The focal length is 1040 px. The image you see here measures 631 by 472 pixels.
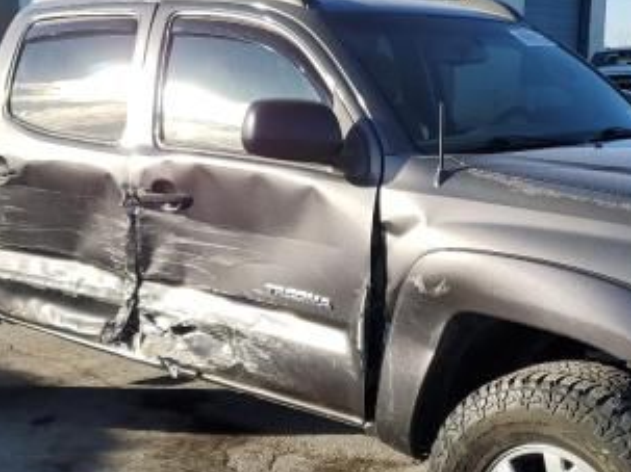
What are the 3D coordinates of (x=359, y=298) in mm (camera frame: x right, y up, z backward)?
(130, -186, -3084)

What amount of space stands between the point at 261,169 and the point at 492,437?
1.19m

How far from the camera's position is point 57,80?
4348 millimetres

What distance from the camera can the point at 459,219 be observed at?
285 centimetres

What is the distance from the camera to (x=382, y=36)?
3545mm

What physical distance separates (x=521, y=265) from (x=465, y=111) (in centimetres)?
97

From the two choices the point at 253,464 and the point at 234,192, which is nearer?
the point at 234,192

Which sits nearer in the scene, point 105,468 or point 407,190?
point 407,190

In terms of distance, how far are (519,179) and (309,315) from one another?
81 cm

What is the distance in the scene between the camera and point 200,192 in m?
3.53

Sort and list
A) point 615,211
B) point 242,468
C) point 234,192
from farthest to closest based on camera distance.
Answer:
point 242,468
point 234,192
point 615,211

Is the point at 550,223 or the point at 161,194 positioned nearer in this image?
the point at 550,223

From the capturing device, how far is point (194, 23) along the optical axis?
3758 millimetres

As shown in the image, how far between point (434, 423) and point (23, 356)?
3.52 m

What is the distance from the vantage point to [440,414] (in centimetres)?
304

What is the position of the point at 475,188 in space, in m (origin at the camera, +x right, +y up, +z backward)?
(0.45, 0.13, -2.88)

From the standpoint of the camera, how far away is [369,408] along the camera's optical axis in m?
3.13

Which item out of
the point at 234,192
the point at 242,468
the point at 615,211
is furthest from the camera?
the point at 242,468

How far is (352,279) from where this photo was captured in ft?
10.2

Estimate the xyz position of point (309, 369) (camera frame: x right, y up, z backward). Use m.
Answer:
(-0.02, -0.42, -3.27)

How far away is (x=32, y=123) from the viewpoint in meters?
4.37

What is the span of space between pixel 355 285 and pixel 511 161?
593 millimetres

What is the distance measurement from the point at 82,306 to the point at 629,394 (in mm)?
2314
